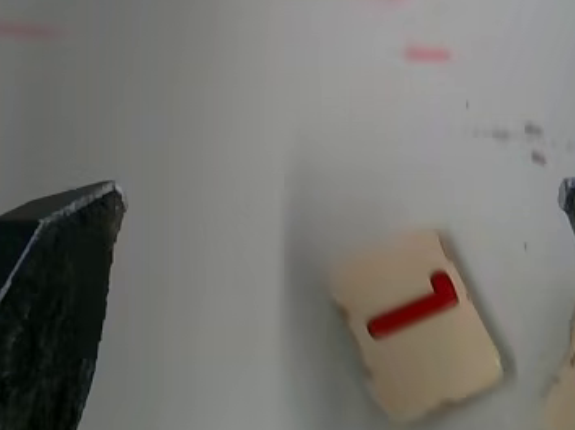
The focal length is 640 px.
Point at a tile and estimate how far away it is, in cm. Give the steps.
Position in the image: (402, 294)
Edges: (381, 247), (448, 403)
Apparent size = sqrt((448 - 381)^2 + (403 - 247)^2) = 170 px
Real size ≈ 3.6 cm
Distance = focal length * real size / apparent size = 640 * 3.6 / 170 = 13.6 cm
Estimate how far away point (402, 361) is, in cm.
13.6
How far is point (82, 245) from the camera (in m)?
0.084
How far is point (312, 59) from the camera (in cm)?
16.2
